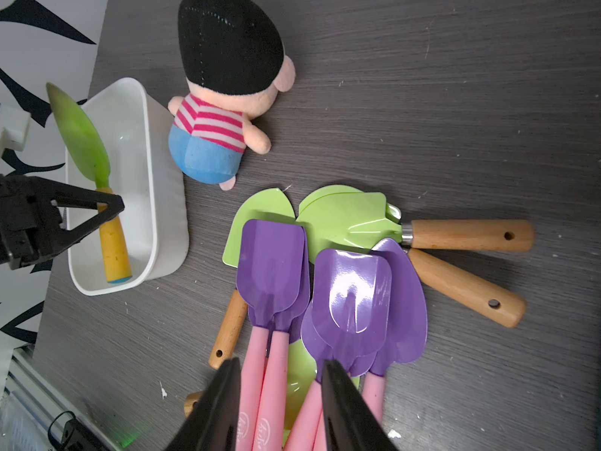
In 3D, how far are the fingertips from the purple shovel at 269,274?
6.7 inches
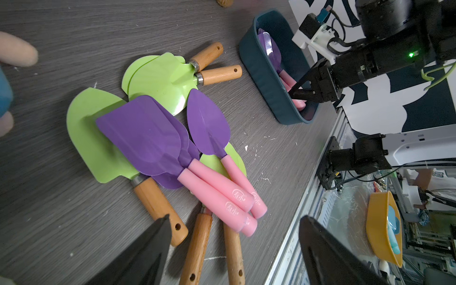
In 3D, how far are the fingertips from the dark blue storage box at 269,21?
16.5 inches
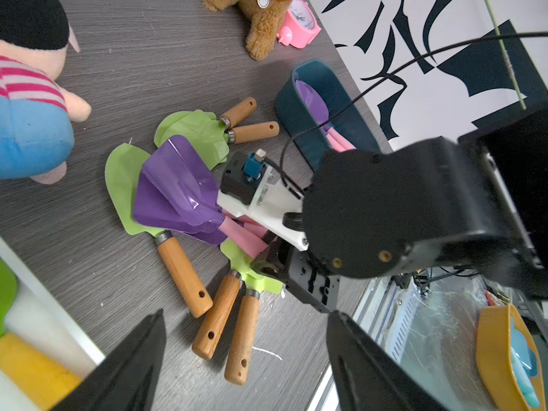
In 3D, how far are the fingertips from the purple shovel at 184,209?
5.8 inches
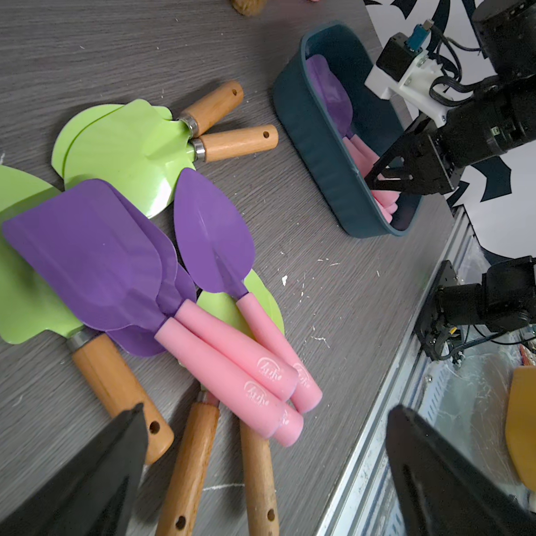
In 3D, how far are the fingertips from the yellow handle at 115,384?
4.8 inches
